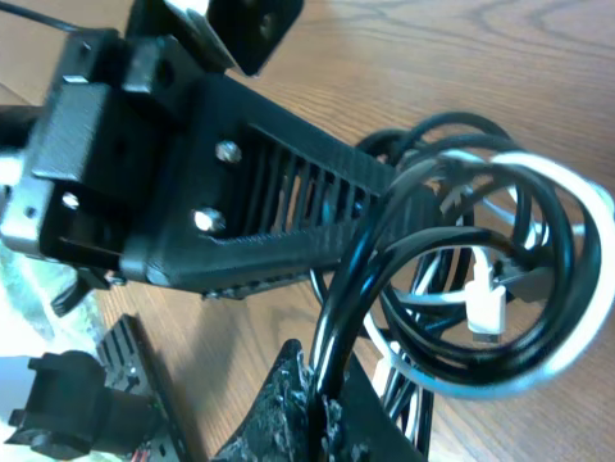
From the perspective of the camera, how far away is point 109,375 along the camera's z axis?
1.878ft

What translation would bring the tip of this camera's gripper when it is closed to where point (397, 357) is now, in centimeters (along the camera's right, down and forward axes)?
(2.4, -0.1, 1.4)

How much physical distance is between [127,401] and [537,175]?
0.46 metres

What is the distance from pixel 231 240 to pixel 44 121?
0.185 ft

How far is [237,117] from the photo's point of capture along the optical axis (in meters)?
0.12

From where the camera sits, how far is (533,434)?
0.29 m

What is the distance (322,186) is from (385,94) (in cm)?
49.0

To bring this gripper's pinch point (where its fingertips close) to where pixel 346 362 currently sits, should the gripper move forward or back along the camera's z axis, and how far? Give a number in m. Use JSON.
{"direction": "back", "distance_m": 0.017}

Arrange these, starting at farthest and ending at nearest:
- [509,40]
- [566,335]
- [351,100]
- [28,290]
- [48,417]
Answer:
[28,290] → [351,100] → [509,40] → [48,417] → [566,335]

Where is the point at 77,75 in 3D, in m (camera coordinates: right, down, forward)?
(-0.059, -0.040, 0.106)

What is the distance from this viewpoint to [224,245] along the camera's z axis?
0.12 m

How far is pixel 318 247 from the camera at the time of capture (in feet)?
0.38

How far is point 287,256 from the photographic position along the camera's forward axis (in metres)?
0.12

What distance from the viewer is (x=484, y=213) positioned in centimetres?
39.1

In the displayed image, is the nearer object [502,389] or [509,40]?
[502,389]

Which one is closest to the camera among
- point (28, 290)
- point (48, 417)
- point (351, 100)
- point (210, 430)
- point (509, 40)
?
point (48, 417)

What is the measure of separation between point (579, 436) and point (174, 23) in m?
0.33

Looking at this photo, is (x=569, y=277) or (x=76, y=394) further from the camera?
(x=76, y=394)

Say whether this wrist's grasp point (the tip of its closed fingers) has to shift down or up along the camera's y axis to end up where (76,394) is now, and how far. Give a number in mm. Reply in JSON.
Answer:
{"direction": "down", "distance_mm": 121}

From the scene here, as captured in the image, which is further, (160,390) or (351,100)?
(351,100)

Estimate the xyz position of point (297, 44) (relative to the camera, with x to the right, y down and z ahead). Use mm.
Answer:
(-18, -356, 791)

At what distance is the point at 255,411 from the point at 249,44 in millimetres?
133

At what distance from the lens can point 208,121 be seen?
0.394 feet

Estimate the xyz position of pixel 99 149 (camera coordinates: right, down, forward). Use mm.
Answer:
(-52, -20, 102)

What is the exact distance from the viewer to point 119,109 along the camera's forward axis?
106 mm

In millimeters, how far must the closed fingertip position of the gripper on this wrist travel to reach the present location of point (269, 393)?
27

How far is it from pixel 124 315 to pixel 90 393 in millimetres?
249
